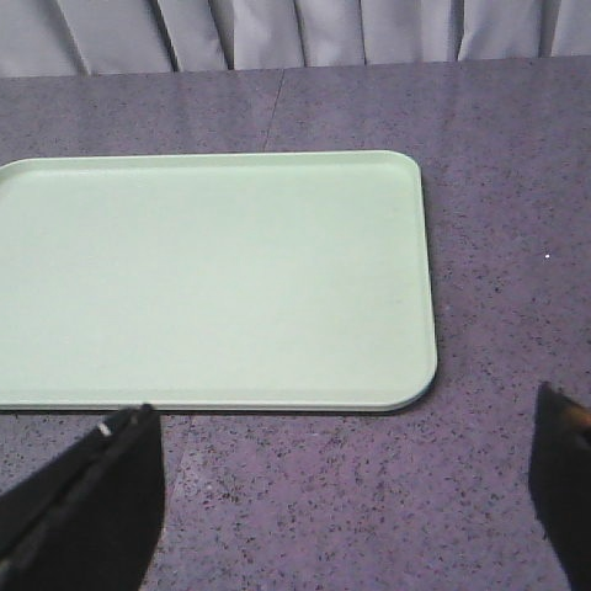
By how much should the gripper move forward to bring its tips level with the tray at pixel column 229, row 282 in millimeters?
301
hand lined up w/ the tray at pixel column 229, row 282 to within 50 mm? Yes or no?
No.
